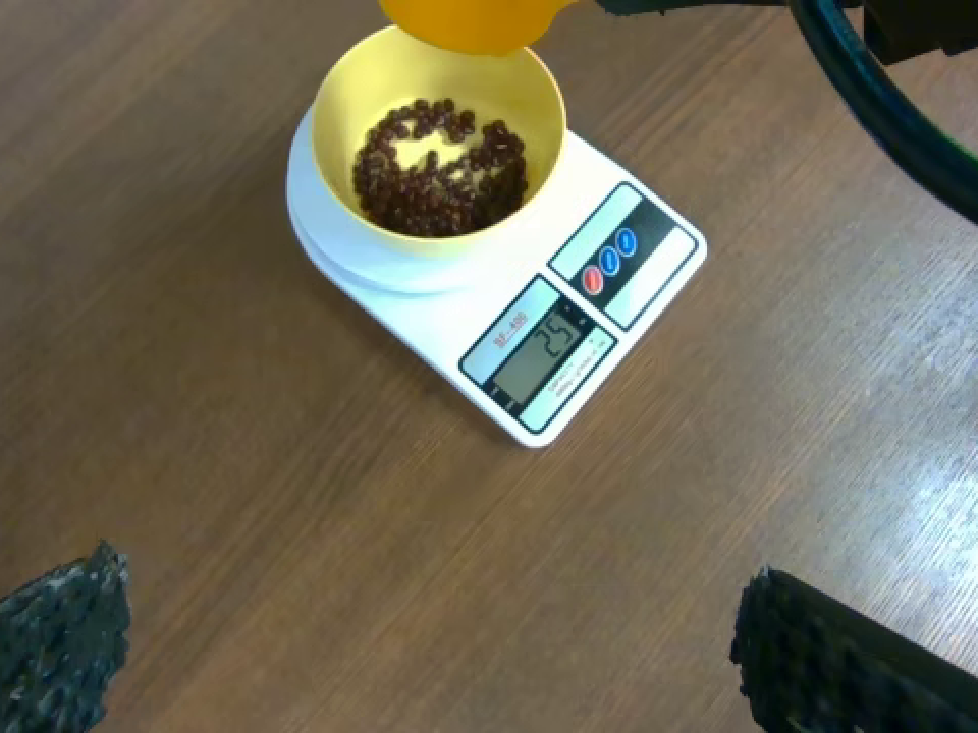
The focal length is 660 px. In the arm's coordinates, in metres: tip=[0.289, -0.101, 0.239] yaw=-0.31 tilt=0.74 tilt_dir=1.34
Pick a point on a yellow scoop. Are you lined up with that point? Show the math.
Yellow scoop: at (494, 33)
Where the gripper would land if lowered vertically: (476, 572)
Error right in the picture ≈ 0.011 m
Error up in the picture ≈ 0.201 m
Picture right, in the arm's axes = (cos(yaw), sin(yaw)) = (cos(-0.31), sin(-0.31)) = (0.952, -0.305)
Picture up, in the arm's axes = (-sin(yaw), cos(yaw)) = (0.305, 0.952)
Move = error right × picture right + error up × picture up = 0.011 × (0.952, -0.305) + 0.201 × (0.305, 0.952) = (0.072, 0.188) m
Target = tip + move = (0.289, -0.101) + (0.072, 0.188) = (0.361, 0.087) m
Distance to move = √(0.072² + 0.188²) = 0.201 m
Lined up (within 0.02 m)? 0.201 ≥ 0.02, so no
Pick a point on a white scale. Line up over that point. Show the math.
White scale: at (526, 314)
Where the gripper would land if lowered vertically: (476, 572)
Error right in the picture ≈ 0.027 m
Error up in the picture ≈ 0.131 m
Picture right, in the arm's axes = (cos(yaw), sin(yaw)) = (cos(-0.31), sin(-0.31)) = (0.952, -0.305)
Picture up, in the arm's axes = (-sin(yaw), cos(yaw)) = (0.305, 0.952)
Move = error right × picture right + error up × picture up = 0.027 × (0.952, -0.305) + 0.131 × (0.305, 0.952) = (0.066, 0.116) m
Target = tip + move = (0.289, -0.101) + (0.066, 0.116) = (0.355, 0.015) m
Distance to move = √(0.066² + 0.116²) = 0.133 m
Already lined up (within 0.02 m)? 0.133 ≥ 0.02, so no
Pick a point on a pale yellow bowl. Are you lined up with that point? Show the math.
Pale yellow bowl: at (394, 72)
Where the gripper would land if lowered vertically: (476, 572)
Error right in the picture ≈ -0.039 m
Error up in the picture ≈ 0.247 m
Picture right, in the arm's axes = (cos(yaw), sin(yaw)) = (cos(-0.31), sin(-0.31)) = (0.952, -0.305)
Picture up, in the arm's axes = (-sin(yaw), cos(yaw)) = (0.305, 0.952)
Move = error right × picture right + error up × picture up = -0.039 × (0.952, -0.305) + 0.247 × (0.305, 0.952) = (0.038, 0.247) m
Target = tip + move = (0.289, -0.101) + (0.038, 0.247) = (0.327, 0.146) m
Distance to move = √(0.038² + 0.247²) = 0.250 m
Lined up (within 0.02 m)? 0.250 ≥ 0.02, so no
